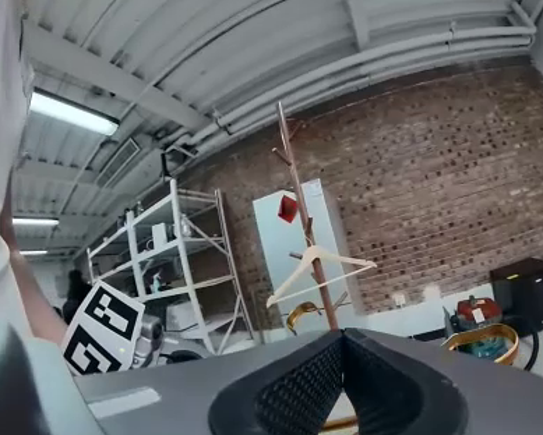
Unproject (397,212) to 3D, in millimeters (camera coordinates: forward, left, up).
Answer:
(1574, -1052, 50)

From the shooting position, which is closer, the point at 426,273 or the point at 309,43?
the point at 426,273

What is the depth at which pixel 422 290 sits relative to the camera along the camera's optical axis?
1.411 m

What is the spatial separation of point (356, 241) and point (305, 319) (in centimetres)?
82.7

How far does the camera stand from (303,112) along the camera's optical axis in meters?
2.124

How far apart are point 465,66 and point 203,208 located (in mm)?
3292

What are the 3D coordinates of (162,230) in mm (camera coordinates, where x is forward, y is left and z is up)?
(2245, 1139, -128)

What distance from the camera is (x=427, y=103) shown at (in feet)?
4.783

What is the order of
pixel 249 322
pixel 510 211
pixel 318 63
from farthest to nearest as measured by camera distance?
pixel 249 322
pixel 318 63
pixel 510 211

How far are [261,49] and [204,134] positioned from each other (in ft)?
3.310

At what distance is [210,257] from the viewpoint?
258.8 cm

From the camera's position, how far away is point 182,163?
9.228 feet

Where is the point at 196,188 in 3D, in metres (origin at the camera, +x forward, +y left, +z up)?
(2.837, 0.982, 0.365)

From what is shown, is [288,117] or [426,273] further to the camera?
[288,117]

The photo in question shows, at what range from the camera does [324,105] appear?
6.583 feet

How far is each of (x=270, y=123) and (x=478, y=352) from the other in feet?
9.078

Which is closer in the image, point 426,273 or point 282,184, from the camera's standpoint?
point 426,273

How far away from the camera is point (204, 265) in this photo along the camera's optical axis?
2.633 meters

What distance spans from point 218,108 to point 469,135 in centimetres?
264.4

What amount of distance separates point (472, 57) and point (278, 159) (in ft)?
7.619

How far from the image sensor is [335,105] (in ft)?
6.375

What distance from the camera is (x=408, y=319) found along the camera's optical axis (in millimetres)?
1438

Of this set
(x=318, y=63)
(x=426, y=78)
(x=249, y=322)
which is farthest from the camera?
(x=249, y=322)
